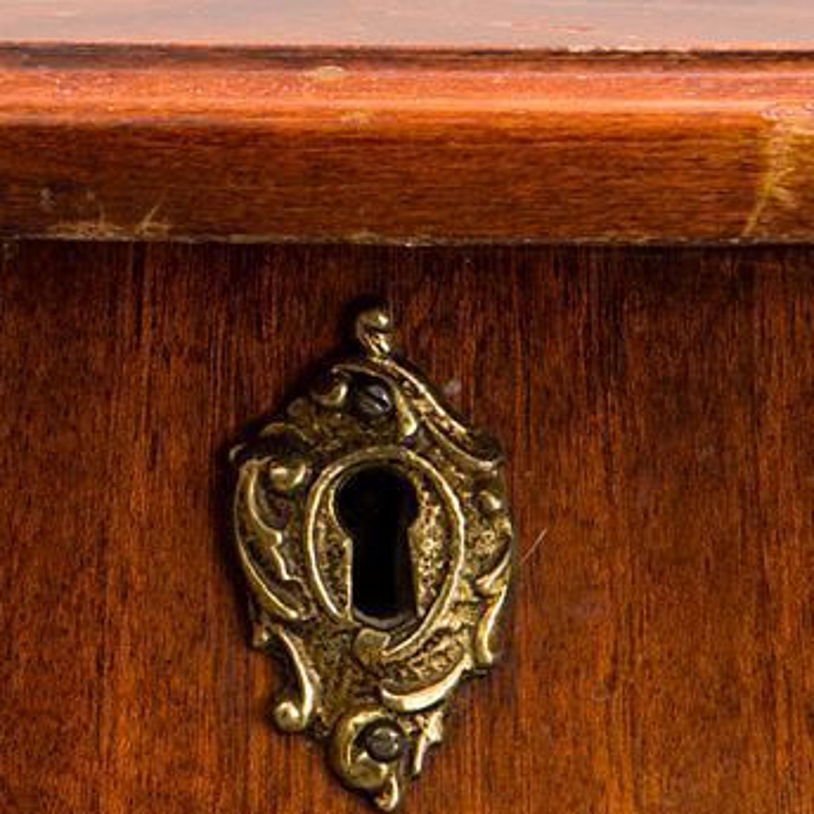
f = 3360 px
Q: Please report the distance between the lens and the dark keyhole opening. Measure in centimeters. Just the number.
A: 37.5
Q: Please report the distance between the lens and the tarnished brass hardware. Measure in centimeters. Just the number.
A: 37.6
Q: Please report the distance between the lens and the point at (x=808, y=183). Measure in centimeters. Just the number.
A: 32.9
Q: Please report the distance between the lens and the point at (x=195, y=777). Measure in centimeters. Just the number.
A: 36.6
